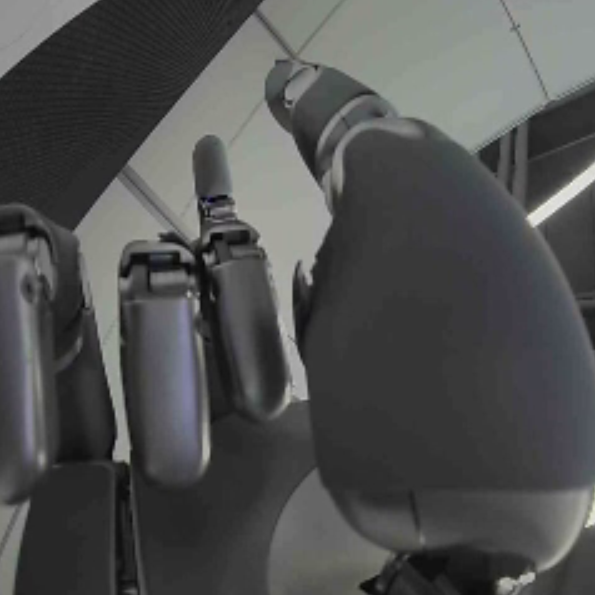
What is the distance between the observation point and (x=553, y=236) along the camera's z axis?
2.107 meters

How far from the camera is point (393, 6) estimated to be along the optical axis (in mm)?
1181

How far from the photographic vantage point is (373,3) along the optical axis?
3.930 feet

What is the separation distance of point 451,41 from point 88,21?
1462mm

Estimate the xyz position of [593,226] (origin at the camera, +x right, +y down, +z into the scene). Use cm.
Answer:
(227.8, -31.8, 197.1)

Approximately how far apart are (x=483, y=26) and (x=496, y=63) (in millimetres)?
150

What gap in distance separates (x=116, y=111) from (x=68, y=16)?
337 mm

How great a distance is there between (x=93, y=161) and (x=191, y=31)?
0.948 feet

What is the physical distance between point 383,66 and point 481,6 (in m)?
0.497

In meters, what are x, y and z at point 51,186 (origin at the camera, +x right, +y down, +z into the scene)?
(-0.382, -0.119, 0.427)

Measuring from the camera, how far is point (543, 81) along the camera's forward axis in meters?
1.140

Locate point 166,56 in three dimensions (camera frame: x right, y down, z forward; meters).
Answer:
(-0.259, -0.361, 0.545)

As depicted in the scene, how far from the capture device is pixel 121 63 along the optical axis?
0.380 meters

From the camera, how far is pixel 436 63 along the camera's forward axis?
1.257 meters

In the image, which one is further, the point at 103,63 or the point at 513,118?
the point at 513,118

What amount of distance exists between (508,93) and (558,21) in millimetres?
364

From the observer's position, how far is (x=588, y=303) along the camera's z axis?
64.70 inches

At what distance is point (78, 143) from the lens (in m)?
0.430

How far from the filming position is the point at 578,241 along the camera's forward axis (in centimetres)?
204.1
